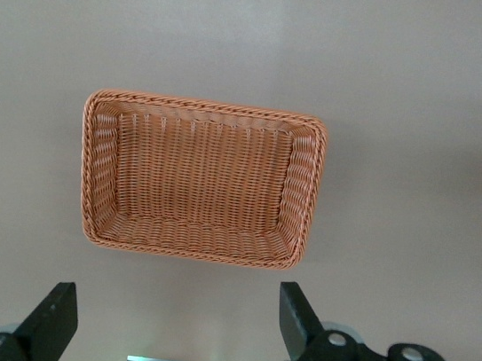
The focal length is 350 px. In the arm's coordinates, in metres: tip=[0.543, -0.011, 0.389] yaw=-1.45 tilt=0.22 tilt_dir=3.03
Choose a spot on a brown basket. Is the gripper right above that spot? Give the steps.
Brown basket: at (198, 103)
Where the gripper would land: (206, 126)
Offset right in the image ≈ -0.008 m
Offset up in the image ≈ 0.043 m
Image right, in the arm's axes = (cos(yaw), sin(yaw)) = (cos(-1.45), sin(-1.45)) = (0.121, -0.993)
Image up, in the arm's axes = (-sin(yaw), cos(yaw)) = (0.993, 0.121)
Move = offset right * image right + offset up * image up = -0.008 * (0.121, -0.993) + 0.043 * (0.993, 0.121) = (0.042, 0.013) m
New position = tip + move = (0.543, -0.011) + (0.042, 0.013) = (0.585, 0.002) m
Distance to move = sqrt(0.042^2 + 0.013^2) = 0.044 m
Lined up (within 0.02 m)? 0.044 >= 0.02, so no
